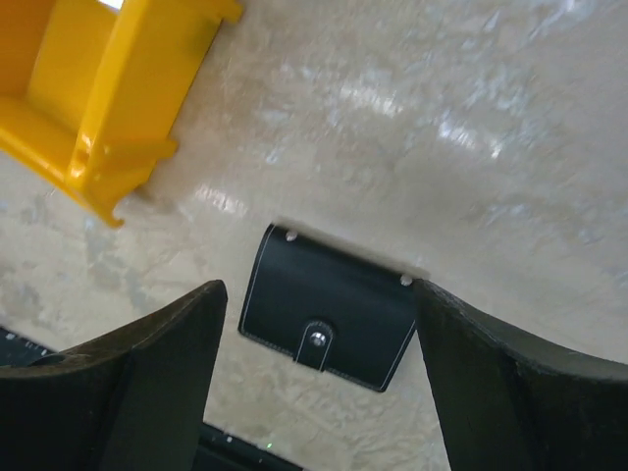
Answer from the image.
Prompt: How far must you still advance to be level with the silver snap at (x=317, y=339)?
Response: Along where the gripper points, the separation between its tips and the silver snap at (x=317, y=339) is 2.2 cm.

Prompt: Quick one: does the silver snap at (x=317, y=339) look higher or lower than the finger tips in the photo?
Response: In the photo, the silver snap at (x=317, y=339) appears lower than the finger tips.

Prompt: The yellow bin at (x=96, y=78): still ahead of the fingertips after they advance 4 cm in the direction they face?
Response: yes

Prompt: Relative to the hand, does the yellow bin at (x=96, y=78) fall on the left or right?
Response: Horizontally, the yellow bin at (x=96, y=78) is offset from the gripper to the left.

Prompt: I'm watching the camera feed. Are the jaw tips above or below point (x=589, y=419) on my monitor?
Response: In the shot, the jaw tips are above point (x=589, y=419).

